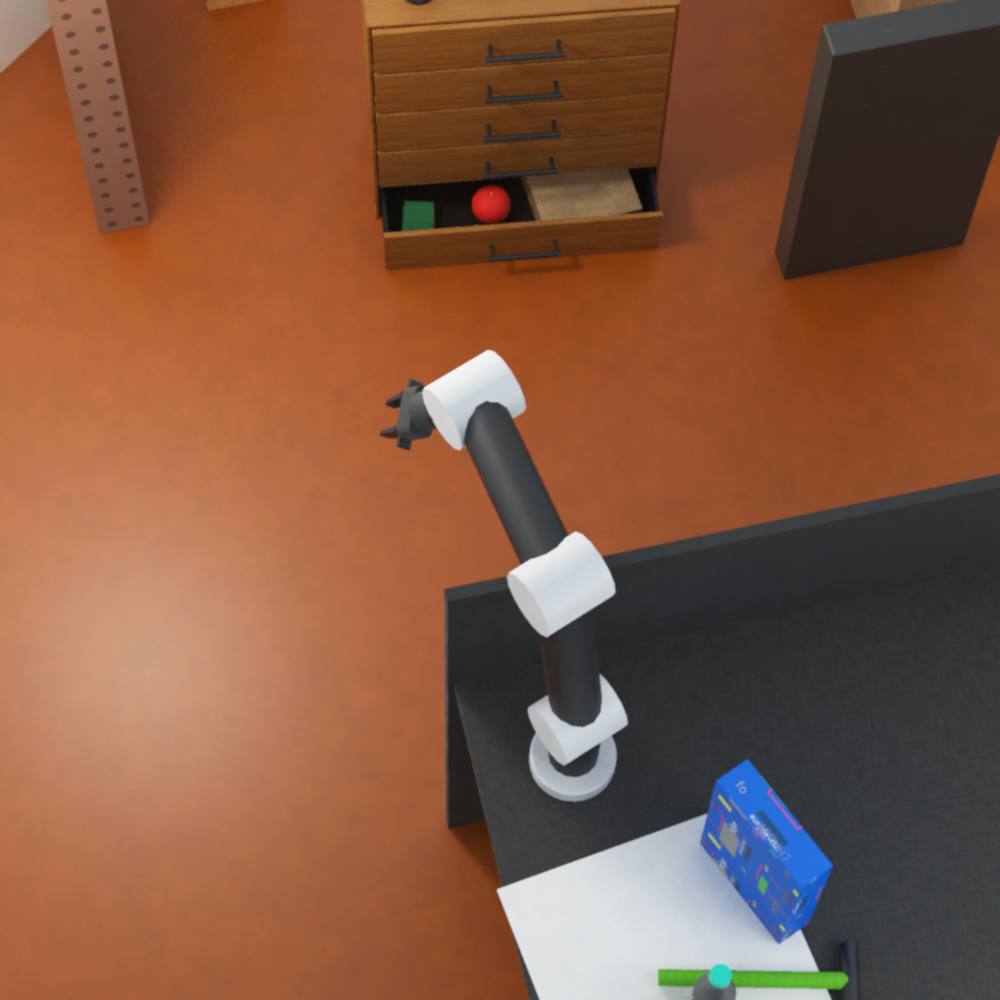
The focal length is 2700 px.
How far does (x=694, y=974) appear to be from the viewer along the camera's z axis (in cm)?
389.9

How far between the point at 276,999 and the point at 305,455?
3.406 feet

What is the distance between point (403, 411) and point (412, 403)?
0.04 meters

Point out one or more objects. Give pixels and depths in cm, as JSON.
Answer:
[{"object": "box", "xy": [764, 852], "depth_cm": 374.9}]

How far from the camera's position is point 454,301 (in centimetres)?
520.1

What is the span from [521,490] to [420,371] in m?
1.53

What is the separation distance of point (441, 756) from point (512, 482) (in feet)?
4.16

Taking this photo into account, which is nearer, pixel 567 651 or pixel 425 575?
pixel 567 651

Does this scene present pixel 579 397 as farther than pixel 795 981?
Yes

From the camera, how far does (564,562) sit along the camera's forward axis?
11.662 ft

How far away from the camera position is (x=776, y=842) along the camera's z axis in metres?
3.72

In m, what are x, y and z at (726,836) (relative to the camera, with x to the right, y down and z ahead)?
(0.325, 0.483, 3.867)

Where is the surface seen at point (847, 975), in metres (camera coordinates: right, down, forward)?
(0.503, 0.688, 3.902)

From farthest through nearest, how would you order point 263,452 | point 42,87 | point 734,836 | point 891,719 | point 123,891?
point 42,87
point 263,452
point 123,891
point 891,719
point 734,836

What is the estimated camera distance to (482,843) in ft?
15.53

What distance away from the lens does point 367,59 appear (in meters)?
4.87

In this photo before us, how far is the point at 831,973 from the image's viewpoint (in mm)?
3905

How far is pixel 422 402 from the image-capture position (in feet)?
12.50
